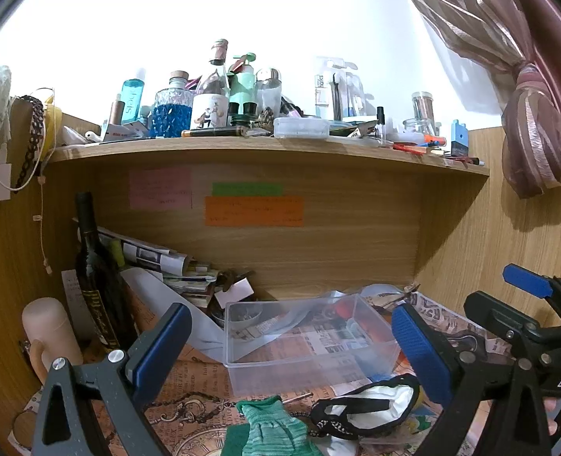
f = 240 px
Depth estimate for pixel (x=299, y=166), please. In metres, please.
0.489 metres
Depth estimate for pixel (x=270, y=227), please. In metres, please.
0.505 metres
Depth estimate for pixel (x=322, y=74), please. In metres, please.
0.417 metres
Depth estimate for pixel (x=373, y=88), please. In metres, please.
0.492 metres
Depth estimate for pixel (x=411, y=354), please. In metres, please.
0.081 metres
